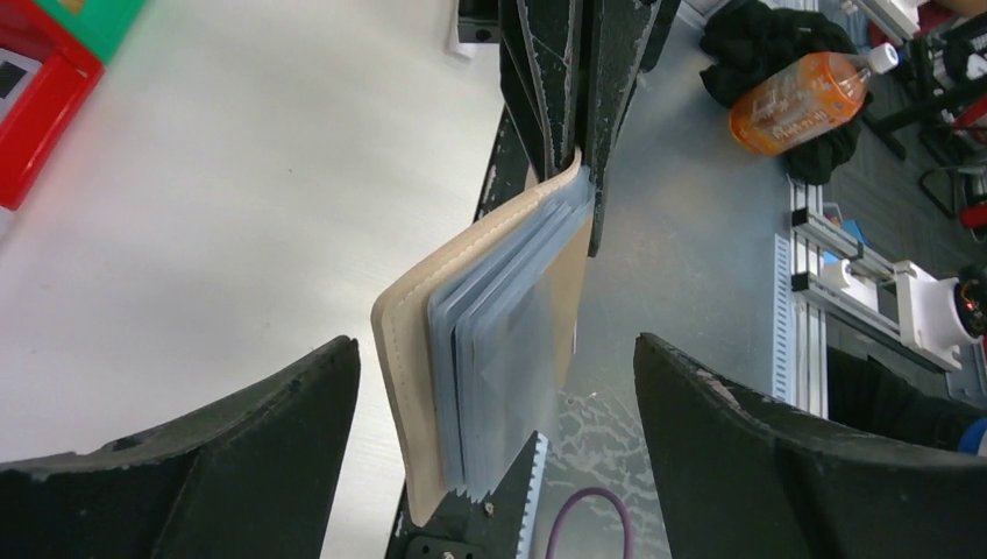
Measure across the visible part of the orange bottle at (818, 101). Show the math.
Physical size ≈ 10.1 cm
Endpoints: (798, 61), (831, 128)
Size in pixels = sqrt((831 - 798)^2 + (128 - 61)^2) = 75 px
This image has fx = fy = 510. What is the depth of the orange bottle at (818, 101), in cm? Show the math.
Depth = focal length * physical size / size in pixels = 510 * 10.1 / 75 = 68.7 cm
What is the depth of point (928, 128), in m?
3.429
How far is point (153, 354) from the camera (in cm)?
35.3
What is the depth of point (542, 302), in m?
0.138
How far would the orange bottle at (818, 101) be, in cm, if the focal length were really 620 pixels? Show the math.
Depth = focal length * physical size / size in pixels = 620 * 10.1 / 75 = 83.5 cm
